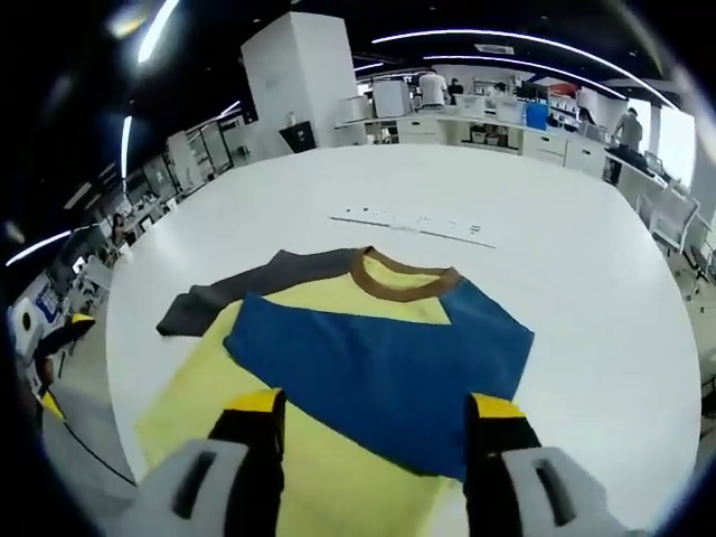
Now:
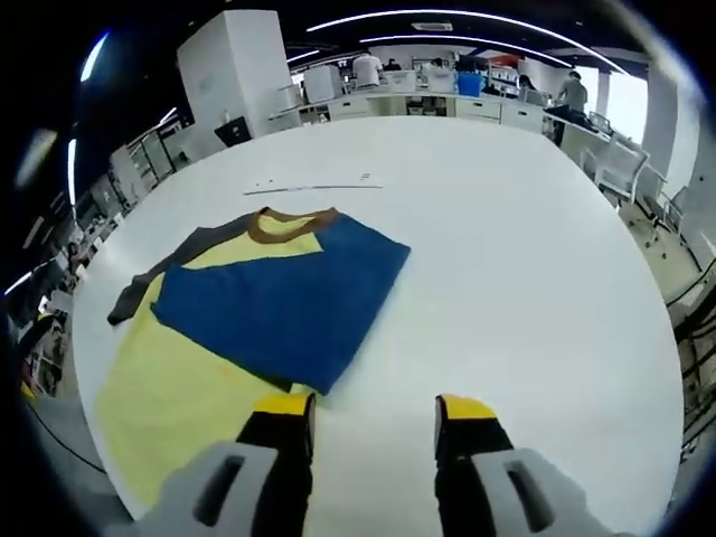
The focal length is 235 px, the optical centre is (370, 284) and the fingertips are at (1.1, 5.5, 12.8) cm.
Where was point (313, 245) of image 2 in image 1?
[439, 315]
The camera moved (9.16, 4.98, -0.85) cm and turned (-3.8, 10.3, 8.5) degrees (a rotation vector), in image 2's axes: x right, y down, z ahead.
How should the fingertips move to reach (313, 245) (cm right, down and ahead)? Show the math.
In image 1: (439, 315)
Lens distortion: small
With the camera's turn undone = (439, 315) rotated by (3.8, -10.3, -8.5) degrees = (397, 291)
Disparity in x = 397 - 313 = 84 px
Pixels from centre = 397 - 370 = 27 px
Depth = (focal length * move right - pixels from centre * move ahead) / disparity = (235 * 9.16 - 27 * (-0.85)) / 84 = (2152.6 - (-22.95)) / 84 = 2175.55 / 84 = 25.9 cm
Right of the camera ~ -6.4 cm
Down from the camera ~ -4.5 cm
From the fingertips = (right, down, depth) - fingertips = (-6.4, -4.5, 25.9) - (1.1, 5.5, 12.8) = (-7.5, -10.0, 13.1) cm
Is that point where the fingertips would close? no
